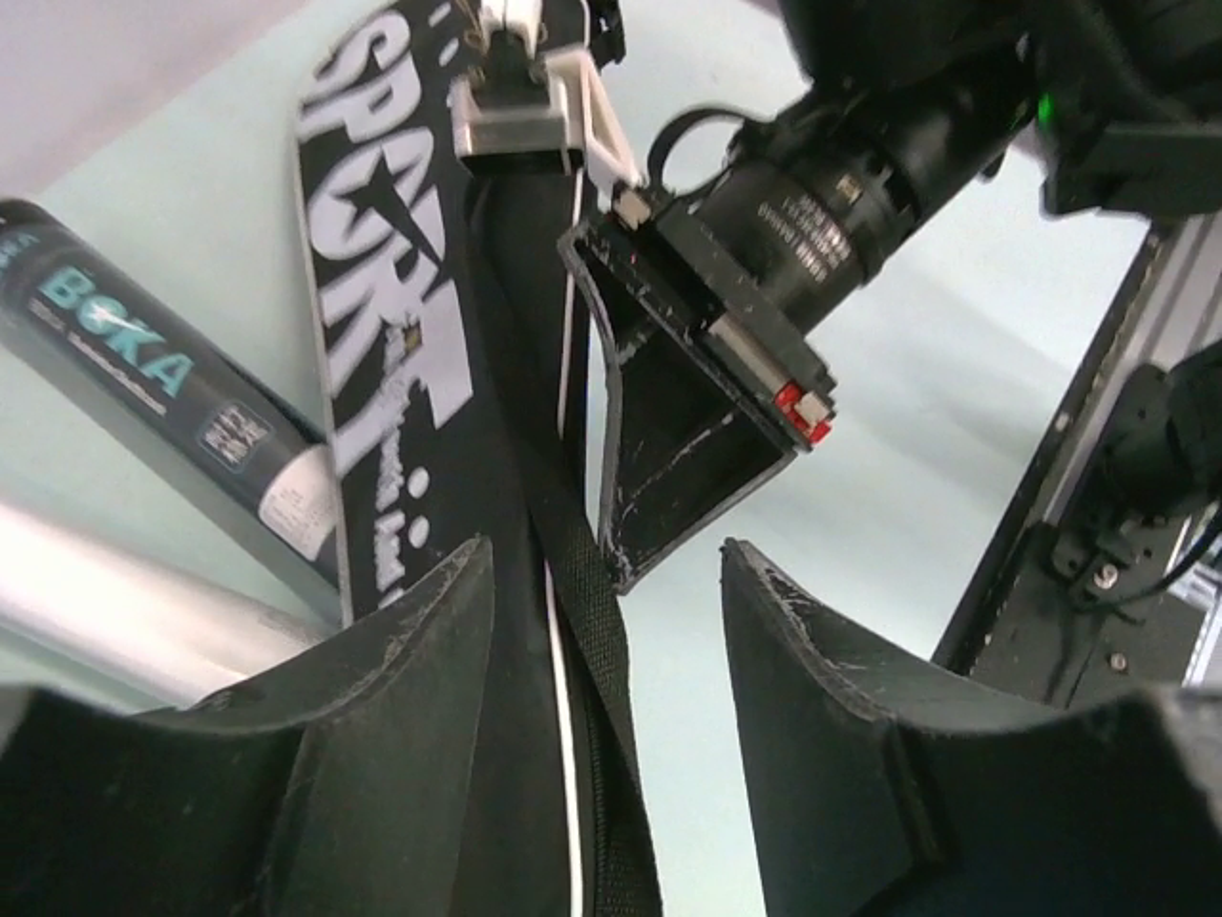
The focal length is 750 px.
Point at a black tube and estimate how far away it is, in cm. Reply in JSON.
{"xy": [153, 373], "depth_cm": 42.9}
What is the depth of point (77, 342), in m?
0.44
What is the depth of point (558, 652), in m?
0.25
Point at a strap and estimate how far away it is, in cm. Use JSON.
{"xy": [608, 669], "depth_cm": 23.9}
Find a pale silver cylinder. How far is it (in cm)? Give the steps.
Position in the image: (115, 612)
Edge pixels: (115, 678), (161, 565)
Size in pixels = √((161 − 115)² + (678 − 565)²) = 122 px
Physical size ≈ 6.1 cm
Distance from the camera = focal length × physical size ÷ size in pixels = 750 × 6.1 ÷ 122 = 37.5 cm
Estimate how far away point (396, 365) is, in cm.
37.3
